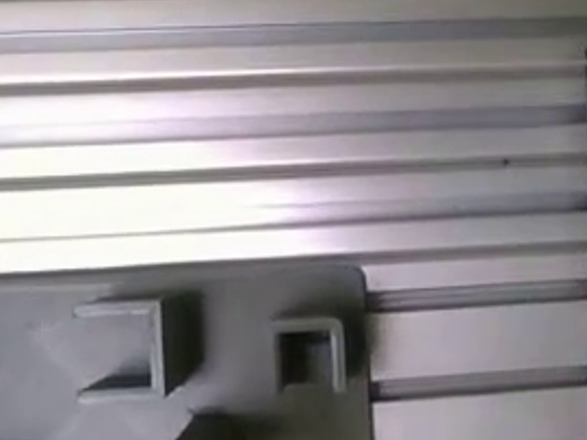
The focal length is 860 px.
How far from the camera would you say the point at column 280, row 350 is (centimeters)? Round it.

34

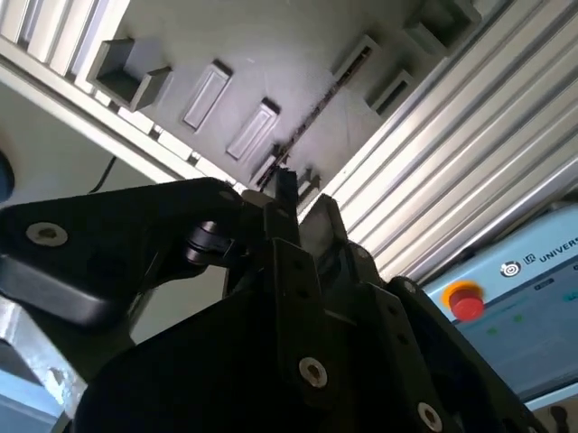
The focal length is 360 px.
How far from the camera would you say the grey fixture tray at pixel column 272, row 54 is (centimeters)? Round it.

27

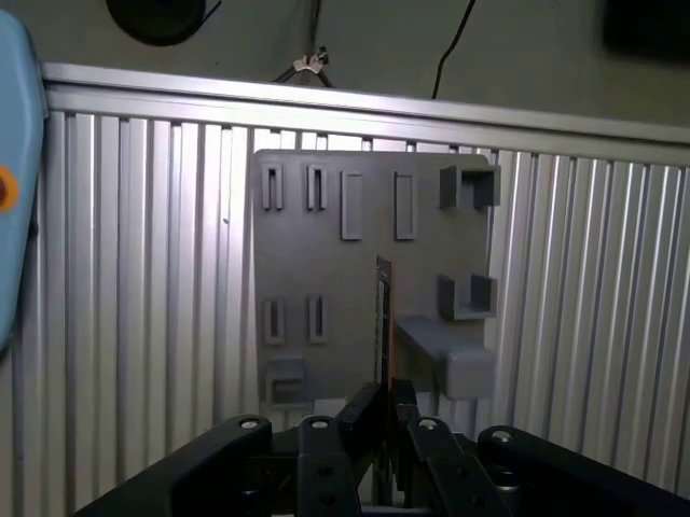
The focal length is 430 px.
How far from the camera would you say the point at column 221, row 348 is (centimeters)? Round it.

36

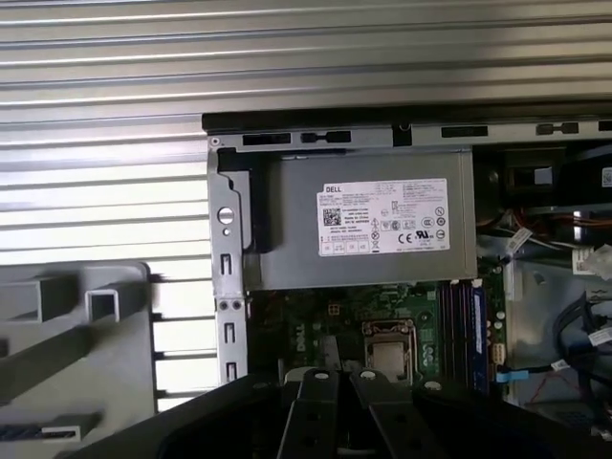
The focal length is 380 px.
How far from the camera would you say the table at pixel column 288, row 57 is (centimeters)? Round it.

37

